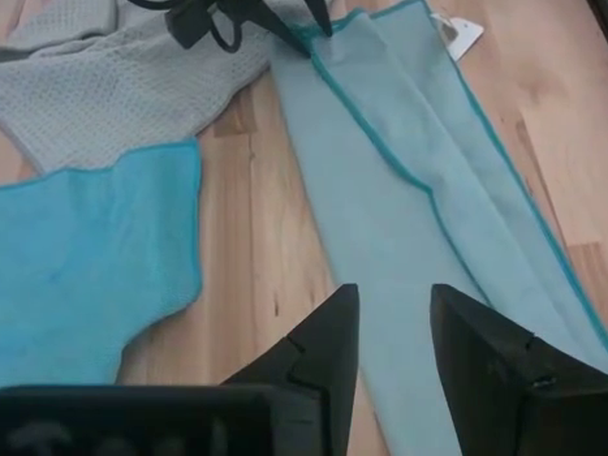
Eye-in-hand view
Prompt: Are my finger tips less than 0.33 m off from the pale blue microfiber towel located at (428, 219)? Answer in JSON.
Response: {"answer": true}

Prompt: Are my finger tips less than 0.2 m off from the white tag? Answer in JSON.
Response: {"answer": false}

